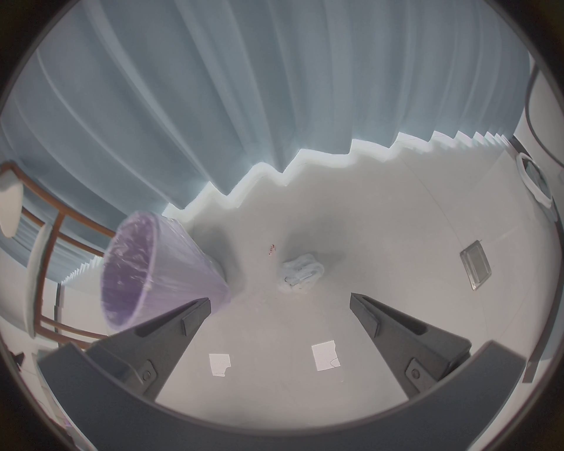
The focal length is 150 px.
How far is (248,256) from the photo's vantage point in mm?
413

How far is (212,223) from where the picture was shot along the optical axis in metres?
0.498

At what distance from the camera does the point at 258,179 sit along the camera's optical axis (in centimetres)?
55.1

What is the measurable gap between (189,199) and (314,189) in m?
0.452

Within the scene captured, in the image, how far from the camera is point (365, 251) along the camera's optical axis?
13.56 inches

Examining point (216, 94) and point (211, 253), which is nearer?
point (216, 94)

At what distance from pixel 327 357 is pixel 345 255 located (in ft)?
0.788

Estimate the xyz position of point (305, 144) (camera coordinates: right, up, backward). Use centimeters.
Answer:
(8.2, 27.4, -47.5)

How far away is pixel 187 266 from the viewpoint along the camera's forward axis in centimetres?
24.5

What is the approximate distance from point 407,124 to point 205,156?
71.0cm

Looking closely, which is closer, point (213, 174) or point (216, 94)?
point (216, 94)

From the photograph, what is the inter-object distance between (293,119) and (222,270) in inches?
19.16

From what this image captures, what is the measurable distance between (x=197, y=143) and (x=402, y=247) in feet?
1.943

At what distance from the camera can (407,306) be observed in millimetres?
257

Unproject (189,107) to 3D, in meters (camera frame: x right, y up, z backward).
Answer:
(-0.223, 0.285, -0.274)

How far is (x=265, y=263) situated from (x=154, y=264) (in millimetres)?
260

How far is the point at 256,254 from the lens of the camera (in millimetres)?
410

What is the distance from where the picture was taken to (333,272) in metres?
0.341

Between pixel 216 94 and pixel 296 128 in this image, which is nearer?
pixel 216 94

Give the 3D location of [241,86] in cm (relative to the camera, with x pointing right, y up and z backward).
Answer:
(-9.3, 32.7, -27.4)

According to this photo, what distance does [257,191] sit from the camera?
521 mm
